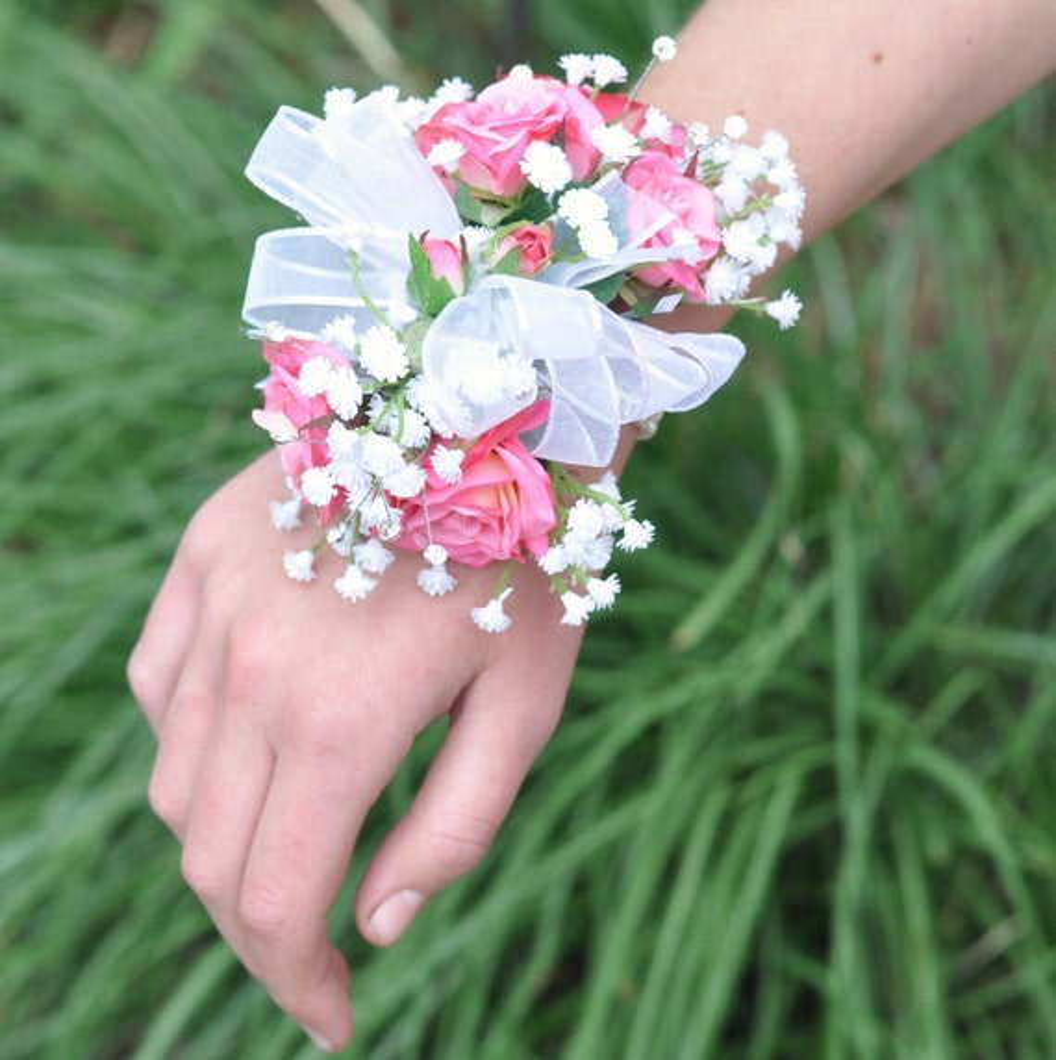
[INFO] the green leaf at <427, 282> z distance from camera: 39 cm
[INFO] the pink rose at <514, 130> range from camera: 40 cm
[INFO] the white organza ribbon at <491, 315>–the pink rose at <514, 130> distance: 4 cm
[INFO] lens-to-flower arrangement distance: 39 cm
[INFO] estimated depth of the white organza ribbon: 39 cm
[INFO] lens-to-point <523, 619> distance: 42 cm
